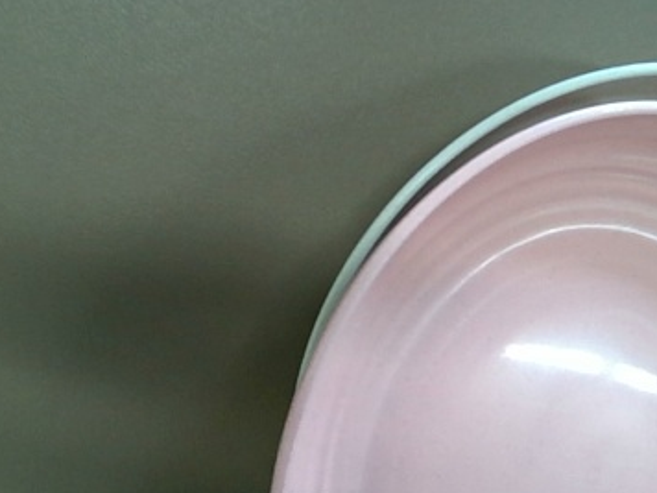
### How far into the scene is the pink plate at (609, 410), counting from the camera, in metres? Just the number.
0.188

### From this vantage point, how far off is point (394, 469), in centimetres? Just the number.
17.2

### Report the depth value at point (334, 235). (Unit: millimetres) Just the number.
197

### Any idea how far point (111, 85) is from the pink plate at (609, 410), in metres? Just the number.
0.152

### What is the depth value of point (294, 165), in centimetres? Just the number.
19.0

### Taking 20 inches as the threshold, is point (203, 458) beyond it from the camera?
nope

